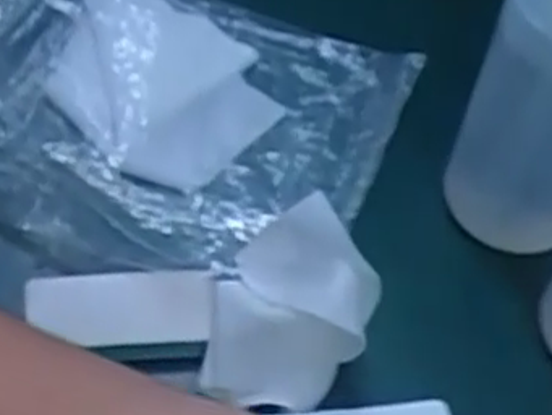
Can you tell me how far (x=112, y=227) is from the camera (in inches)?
20.08

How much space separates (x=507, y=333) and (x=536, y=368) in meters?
0.02

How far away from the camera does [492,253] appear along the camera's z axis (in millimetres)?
546

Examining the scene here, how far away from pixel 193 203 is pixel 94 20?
0.15 meters

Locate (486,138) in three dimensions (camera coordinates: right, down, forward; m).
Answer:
(0.101, -0.033, 0.511)

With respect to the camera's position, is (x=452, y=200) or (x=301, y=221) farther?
(x=452, y=200)

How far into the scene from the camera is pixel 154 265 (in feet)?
1.62

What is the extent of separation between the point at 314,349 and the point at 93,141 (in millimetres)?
172

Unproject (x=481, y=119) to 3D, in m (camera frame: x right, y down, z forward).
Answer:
(0.097, -0.042, 0.501)

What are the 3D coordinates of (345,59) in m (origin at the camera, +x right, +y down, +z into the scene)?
(0.040, -0.085, 0.604)

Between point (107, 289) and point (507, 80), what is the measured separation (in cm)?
20.8

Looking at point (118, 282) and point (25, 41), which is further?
point (25, 41)

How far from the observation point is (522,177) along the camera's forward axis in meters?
0.52

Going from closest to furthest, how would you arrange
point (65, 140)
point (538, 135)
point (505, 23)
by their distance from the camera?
point (505, 23)
point (538, 135)
point (65, 140)

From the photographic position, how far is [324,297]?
17.78 inches

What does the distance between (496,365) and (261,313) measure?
0.433 ft

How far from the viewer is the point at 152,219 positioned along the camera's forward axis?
20.27 inches

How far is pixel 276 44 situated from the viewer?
613 mm

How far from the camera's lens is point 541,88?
1.559 ft

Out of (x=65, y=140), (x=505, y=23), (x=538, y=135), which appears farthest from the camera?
(x=65, y=140)

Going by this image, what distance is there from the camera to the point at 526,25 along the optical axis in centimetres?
44.9

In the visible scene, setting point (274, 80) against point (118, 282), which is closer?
point (118, 282)

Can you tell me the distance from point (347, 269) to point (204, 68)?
194 mm
